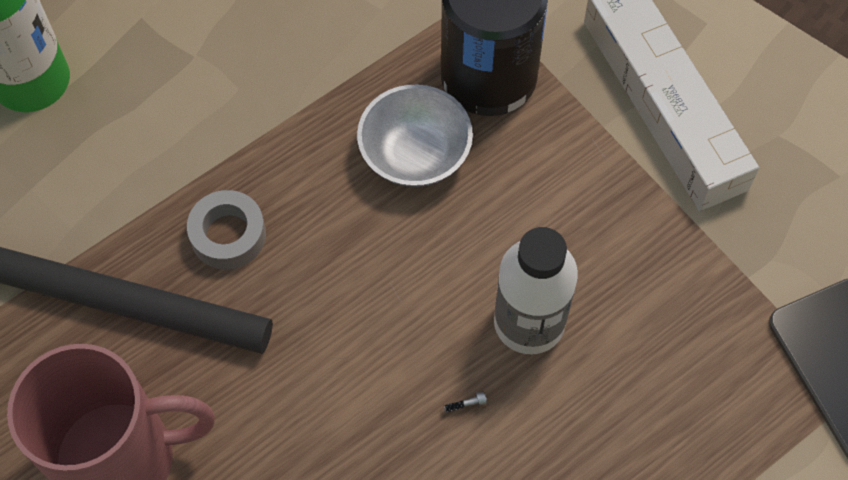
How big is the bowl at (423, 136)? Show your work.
Real span ~ 8.2 cm
Endpoints: (358, 136), (471, 136)
Span in the image = 471 - 358 = 113 px
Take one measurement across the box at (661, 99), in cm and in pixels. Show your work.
Real span ~ 5.3 cm
Endpoints: (639, 113), (700, 75)
Span in the image = sqrt((700 - 639)**2 + (113 - 75)**2) = 72 px
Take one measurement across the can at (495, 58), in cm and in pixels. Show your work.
Real span ~ 7.1 cm
Endpoints: (441, 58), (539, 58)
Span in the image = 539 - 441 = 98 px
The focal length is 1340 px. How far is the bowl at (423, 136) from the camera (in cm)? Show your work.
Depth = focal length * real span / span in the image = 1340 * 8.2 / 113 = 97.2 cm
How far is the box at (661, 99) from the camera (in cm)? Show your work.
Depth = focal length * real span / span in the image = 1340 * 5.3 / 72 = 98.6 cm
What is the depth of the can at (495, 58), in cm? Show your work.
Depth = focal length * real span / span in the image = 1340 * 7.1 / 98 = 97.1 cm
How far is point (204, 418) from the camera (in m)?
0.842
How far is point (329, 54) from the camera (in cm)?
103.9
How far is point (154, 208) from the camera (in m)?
0.983
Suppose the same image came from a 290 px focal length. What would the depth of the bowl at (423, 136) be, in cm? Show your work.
Depth = focal length * real span / span in the image = 290 * 8.2 / 113 = 21.0 cm
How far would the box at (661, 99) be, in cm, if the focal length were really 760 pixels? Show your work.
Depth = focal length * real span / span in the image = 760 * 5.3 / 72 = 55.9 cm
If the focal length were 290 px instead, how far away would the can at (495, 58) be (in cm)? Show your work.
Depth = focal length * real span / span in the image = 290 * 7.1 / 98 = 21.0 cm
